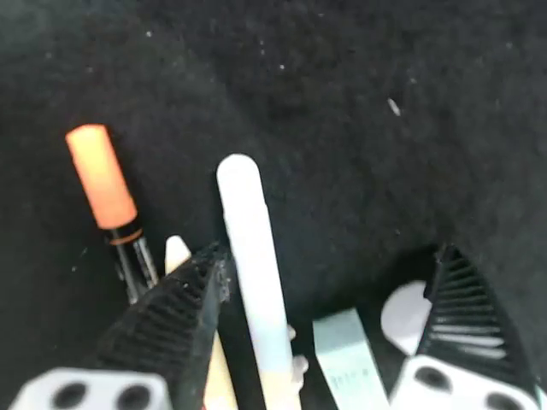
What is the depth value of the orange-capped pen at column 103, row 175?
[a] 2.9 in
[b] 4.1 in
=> [b] 4.1 in
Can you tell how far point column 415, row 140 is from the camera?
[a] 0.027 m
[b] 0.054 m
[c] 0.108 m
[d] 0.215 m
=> [c] 0.108 m
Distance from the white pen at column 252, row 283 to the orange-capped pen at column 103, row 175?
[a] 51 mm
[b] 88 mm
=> [a] 51 mm
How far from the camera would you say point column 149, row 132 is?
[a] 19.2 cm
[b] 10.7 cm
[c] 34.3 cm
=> [b] 10.7 cm
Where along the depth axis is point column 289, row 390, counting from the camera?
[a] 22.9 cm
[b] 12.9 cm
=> [b] 12.9 cm
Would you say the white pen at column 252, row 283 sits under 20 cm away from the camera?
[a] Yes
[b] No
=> [a] Yes
